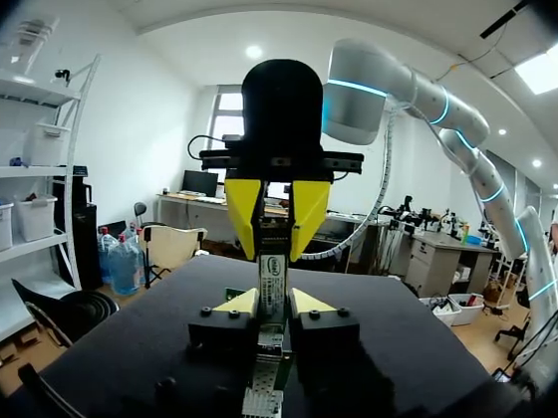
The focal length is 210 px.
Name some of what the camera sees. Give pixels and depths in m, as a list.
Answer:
- optical module (271, 280): 0.105 m

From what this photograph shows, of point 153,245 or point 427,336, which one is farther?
point 153,245

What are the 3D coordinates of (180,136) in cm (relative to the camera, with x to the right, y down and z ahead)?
(-150.4, -111.9, 284.3)

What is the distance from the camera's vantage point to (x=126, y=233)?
1.62 m

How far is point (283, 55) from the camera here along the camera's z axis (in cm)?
197.7

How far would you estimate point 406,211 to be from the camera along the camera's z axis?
1989 mm

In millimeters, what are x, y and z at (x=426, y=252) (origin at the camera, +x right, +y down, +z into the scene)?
(1361, 391, 1546)

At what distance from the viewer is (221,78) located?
106.13 inches

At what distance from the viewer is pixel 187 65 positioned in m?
2.22

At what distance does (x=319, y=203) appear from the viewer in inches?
5.35

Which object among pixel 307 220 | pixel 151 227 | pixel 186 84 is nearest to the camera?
pixel 307 220

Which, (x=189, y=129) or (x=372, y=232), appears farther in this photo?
(x=189, y=129)

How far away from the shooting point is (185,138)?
297.6 cm

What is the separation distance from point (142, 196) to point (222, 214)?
1222 mm

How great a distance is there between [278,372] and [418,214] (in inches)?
87.16

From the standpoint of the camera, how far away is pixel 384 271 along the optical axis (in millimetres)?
2390

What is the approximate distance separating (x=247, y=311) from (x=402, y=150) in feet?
10.95

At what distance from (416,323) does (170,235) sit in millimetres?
1362
